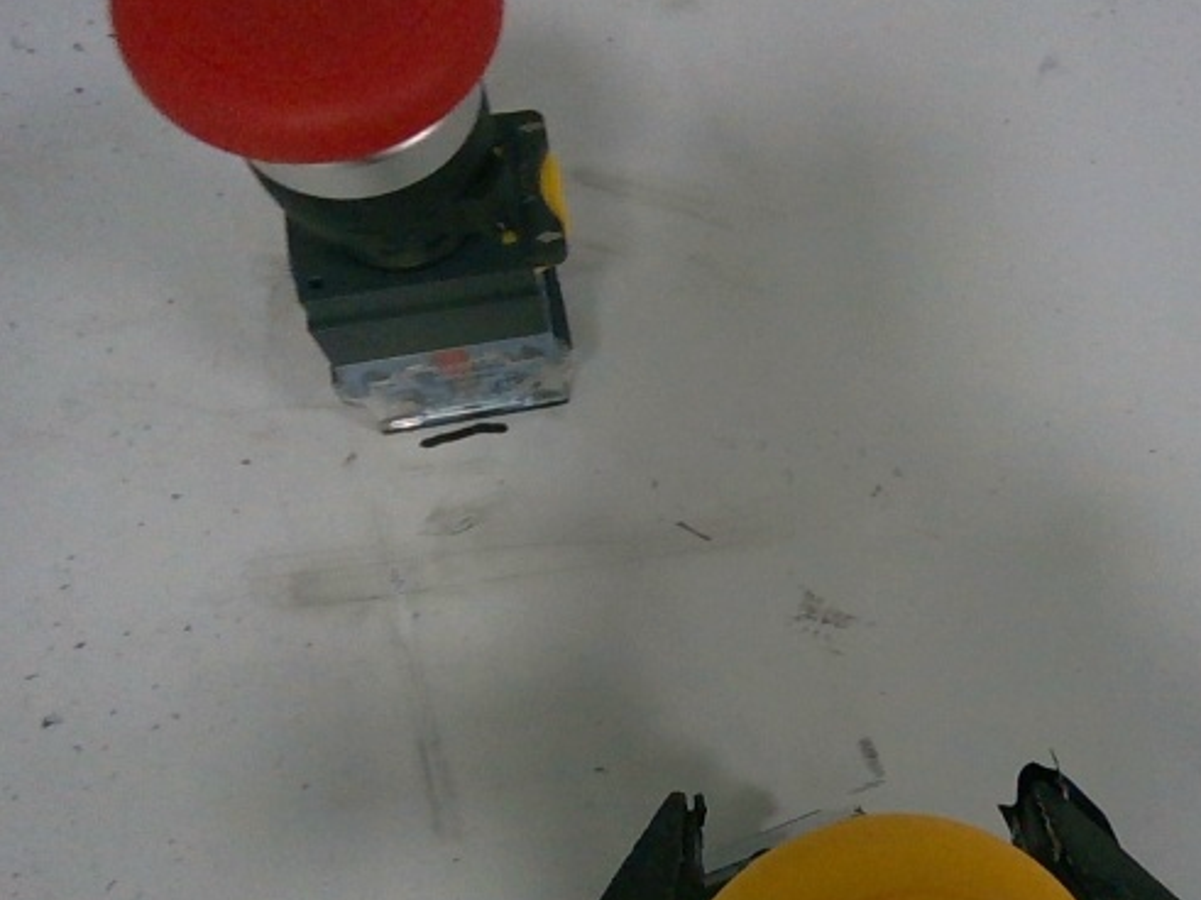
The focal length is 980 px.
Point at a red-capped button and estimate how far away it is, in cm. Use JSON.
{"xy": [280, 74], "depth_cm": 9.6}
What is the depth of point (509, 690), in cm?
15.5
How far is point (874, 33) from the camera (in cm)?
19.2
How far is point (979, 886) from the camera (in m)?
0.07
